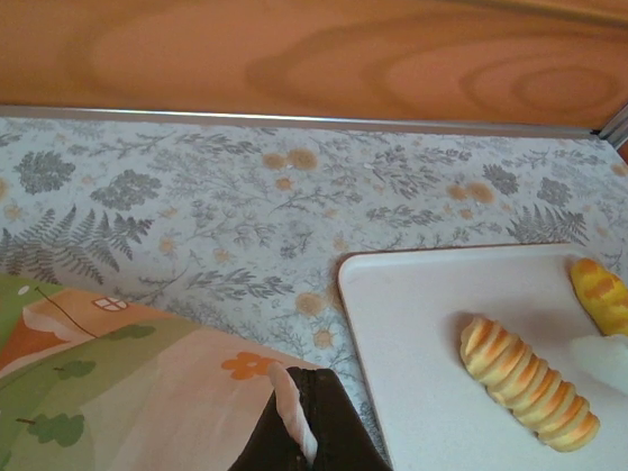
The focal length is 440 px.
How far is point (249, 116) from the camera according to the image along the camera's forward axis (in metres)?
0.606

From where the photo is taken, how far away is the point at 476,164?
2.187 ft

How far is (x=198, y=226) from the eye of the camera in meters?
0.474

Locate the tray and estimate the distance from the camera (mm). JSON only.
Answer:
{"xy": [422, 319], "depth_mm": 476}

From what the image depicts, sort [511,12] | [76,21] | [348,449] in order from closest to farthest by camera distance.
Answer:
1. [348,449]
2. [76,21]
3. [511,12]

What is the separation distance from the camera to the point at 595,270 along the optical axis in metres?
0.544

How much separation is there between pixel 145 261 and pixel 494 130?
0.596 m

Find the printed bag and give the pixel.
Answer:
(109, 397)

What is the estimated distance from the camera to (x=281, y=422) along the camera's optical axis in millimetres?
68

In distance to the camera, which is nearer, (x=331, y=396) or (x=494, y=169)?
(x=331, y=396)

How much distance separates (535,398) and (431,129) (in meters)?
0.424

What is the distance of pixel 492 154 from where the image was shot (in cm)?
69.3

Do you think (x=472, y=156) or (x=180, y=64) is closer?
(x=180, y=64)

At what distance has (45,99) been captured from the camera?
20.94 inches

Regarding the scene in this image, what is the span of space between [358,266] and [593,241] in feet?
1.228

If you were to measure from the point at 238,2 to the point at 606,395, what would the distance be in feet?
1.963

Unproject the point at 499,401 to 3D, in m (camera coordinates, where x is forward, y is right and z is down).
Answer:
(0.435, 0.183, 0.164)

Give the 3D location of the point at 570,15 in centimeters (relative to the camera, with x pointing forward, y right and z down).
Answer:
(63.3, 36.5, -31.4)

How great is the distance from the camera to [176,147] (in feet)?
1.746
